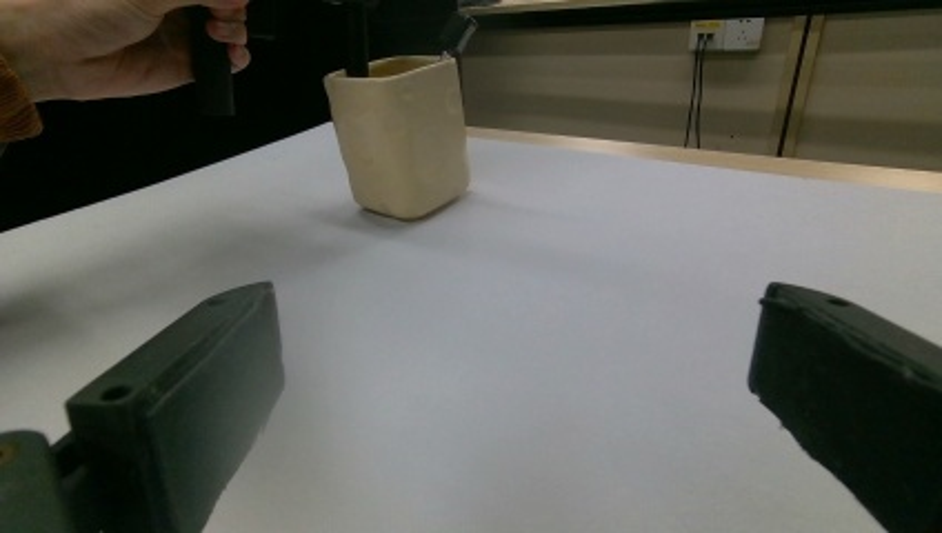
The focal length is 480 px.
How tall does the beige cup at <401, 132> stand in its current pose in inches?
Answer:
about 4.3 in
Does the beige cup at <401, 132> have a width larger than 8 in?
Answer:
no
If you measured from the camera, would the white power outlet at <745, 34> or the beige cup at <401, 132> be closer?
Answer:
the beige cup
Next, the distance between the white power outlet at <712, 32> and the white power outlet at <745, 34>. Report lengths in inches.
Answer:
about 3.1 in
